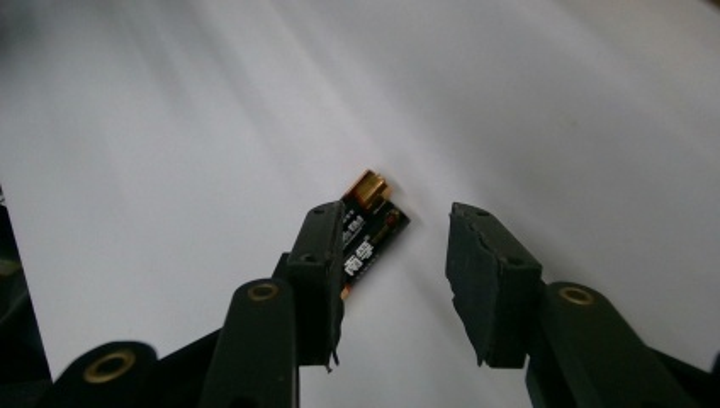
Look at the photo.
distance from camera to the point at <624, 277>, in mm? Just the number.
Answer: 131
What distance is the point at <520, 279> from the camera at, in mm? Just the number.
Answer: 70
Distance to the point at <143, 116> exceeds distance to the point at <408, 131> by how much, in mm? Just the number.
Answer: 45
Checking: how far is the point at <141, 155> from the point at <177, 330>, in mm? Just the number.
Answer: 99
